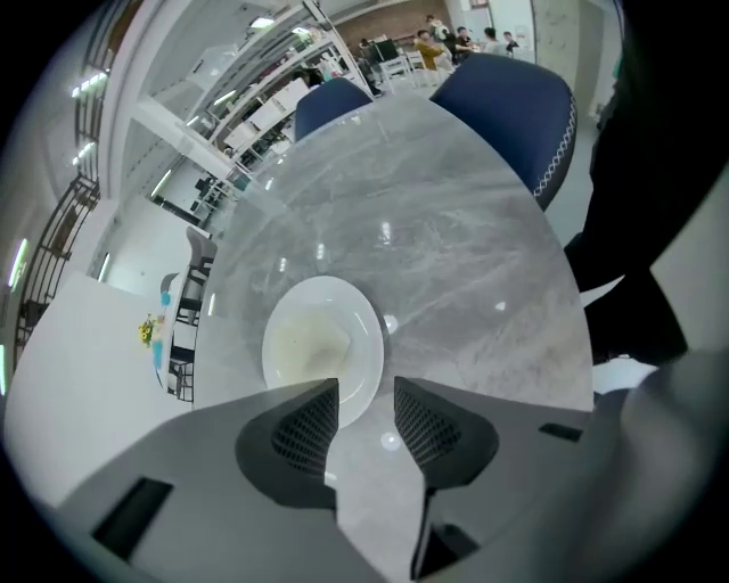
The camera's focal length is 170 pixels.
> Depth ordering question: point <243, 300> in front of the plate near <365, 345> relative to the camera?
nope
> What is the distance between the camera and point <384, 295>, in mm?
151 mm
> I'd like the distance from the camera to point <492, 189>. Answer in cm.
13.3 cm
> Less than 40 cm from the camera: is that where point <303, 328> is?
yep
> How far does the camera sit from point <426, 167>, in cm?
17.3 cm
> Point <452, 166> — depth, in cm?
15.9 cm
